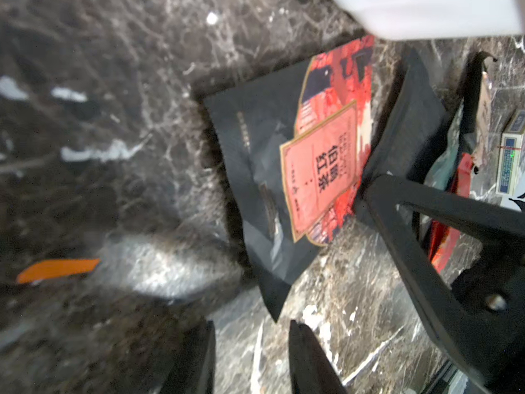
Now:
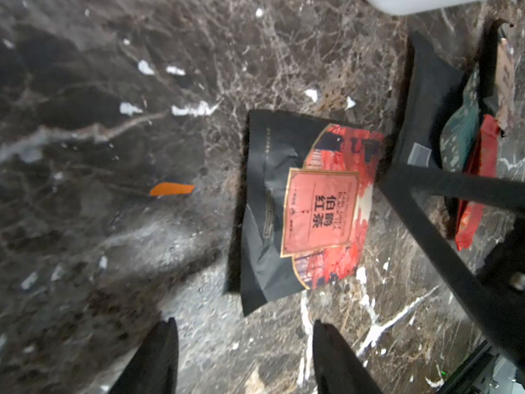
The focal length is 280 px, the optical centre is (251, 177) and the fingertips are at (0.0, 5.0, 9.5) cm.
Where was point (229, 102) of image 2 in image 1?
[159, 141]
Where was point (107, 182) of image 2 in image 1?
out of view
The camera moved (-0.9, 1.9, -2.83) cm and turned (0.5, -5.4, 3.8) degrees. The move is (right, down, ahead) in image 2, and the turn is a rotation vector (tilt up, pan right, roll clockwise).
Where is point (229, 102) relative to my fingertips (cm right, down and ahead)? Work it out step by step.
In image 1: (159, 141)
Lens distortion: small
With the camera's turn undone = (159, 141) rotated by (-0.5, 5.4, -3.8) degrees = (185, 150)
Parallax in y = 150 − 102 = 48 px
Pixels from centre = 150 − 177 = -27 px
Depth = (focal length × move down − pixels from centre × move ahead) ÷ parallax = (280 × 1.9 − (-27) × (-2.83)) ÷ 48 = (532 − 76.41) ÷ 48 = 455.59 ÷ 48 = 9.5 cm
Right of the camera ≈ -0.8 cm
Down from the camera ≈ -2.4 cm
From the fingertips = (right, down, depth) − fingertips = (-0.8, -2.4, 9.5) − (0.0, 5.0, 9.5) = (-0.8, -7.4, 0.0) cm
Would the fingertips close on that exact spot? no
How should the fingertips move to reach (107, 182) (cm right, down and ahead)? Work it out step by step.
In image 1: out of view, so can't triangulate
Depth by eye ≈ 8.4 cm
Right of the camera = (x − centre x) × depth ÷ focal length = (107 − 251) × 8.4 ÷ 280 = -4.3 cm
Down from the camera = (y − centre y) × depth ÷ focal length = (182 − 177) × 8.4 ÷ 280 = 0.1 cm
From the fingertips = (right, down, depth) − fingertips = (-4.3, 0.1, 8.4) − (0.0, 5.0, 9.5) = (-4.3, -4.9, -1.1) cm
Would the fingertips close on that exact spot? no
